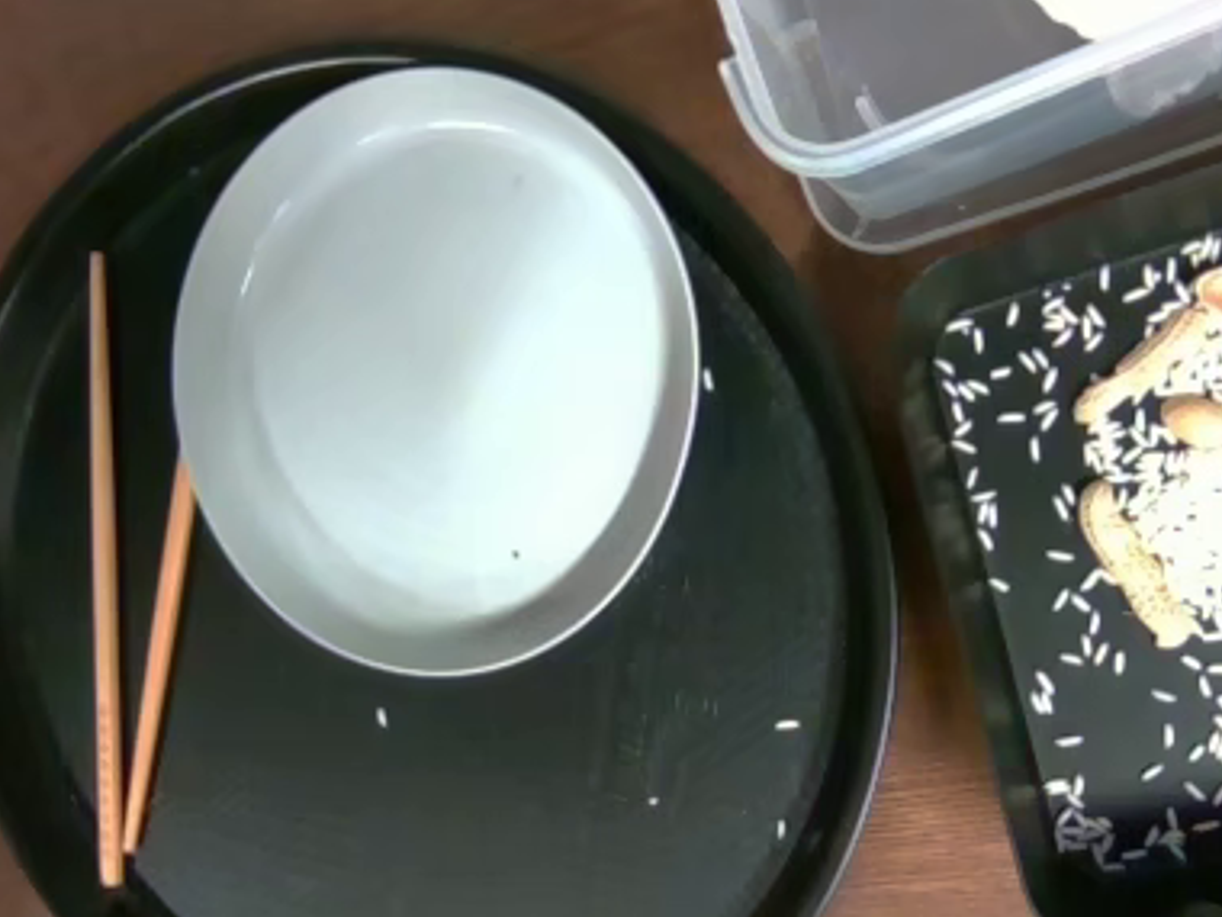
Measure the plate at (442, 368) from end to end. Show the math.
Actual size ≈ 18.8 cm
Opposite edges: (435, 69), (435, 674)
Apparent size = 674 − 69 = 605 px
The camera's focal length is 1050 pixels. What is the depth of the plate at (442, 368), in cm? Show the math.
Depth = focal length × actual size ÷ apparent size = 1050 × 18.8 ÷ 605 = 32.6 cm
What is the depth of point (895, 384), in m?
0.30
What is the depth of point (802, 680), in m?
0.32
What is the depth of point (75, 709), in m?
0.41
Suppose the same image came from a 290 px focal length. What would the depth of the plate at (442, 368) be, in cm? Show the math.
Depth = focal length × actual size ÷ apparent size = 290 × 18.8 ÷ 605 = 9.0 cm
